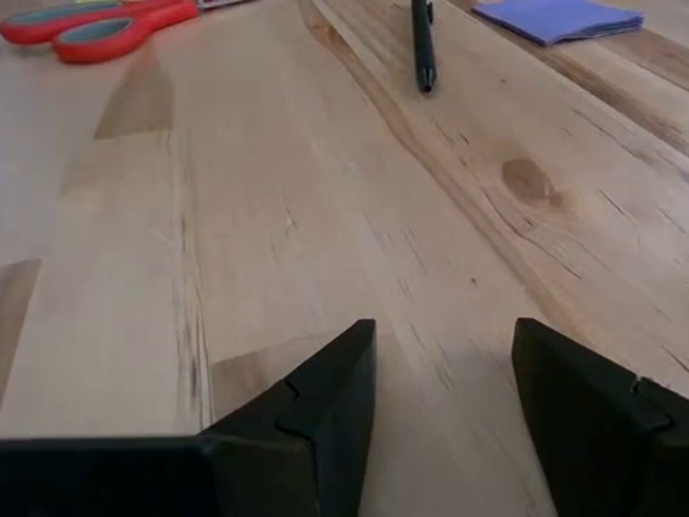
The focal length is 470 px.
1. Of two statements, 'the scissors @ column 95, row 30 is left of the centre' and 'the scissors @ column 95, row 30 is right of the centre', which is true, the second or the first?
The first.
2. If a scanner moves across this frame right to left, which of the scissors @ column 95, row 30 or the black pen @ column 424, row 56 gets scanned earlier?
The black pen.
